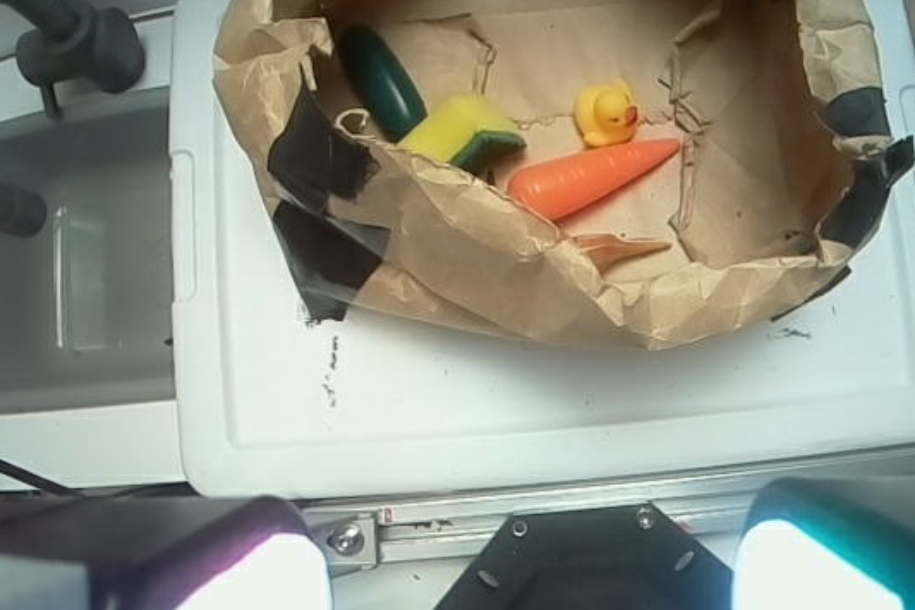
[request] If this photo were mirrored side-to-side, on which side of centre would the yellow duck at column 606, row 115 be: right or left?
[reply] left
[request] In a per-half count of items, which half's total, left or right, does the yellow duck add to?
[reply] right
